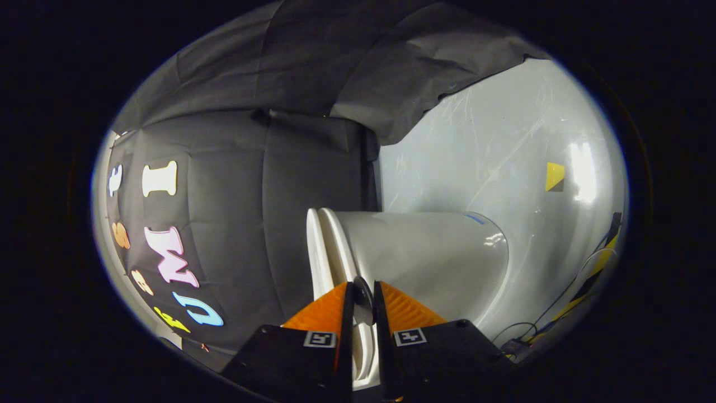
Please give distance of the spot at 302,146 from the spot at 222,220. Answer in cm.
43.2

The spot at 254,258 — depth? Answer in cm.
57.7

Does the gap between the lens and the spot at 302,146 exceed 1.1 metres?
Nope

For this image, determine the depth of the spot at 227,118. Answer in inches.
19.5

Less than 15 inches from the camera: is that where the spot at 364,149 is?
Nope

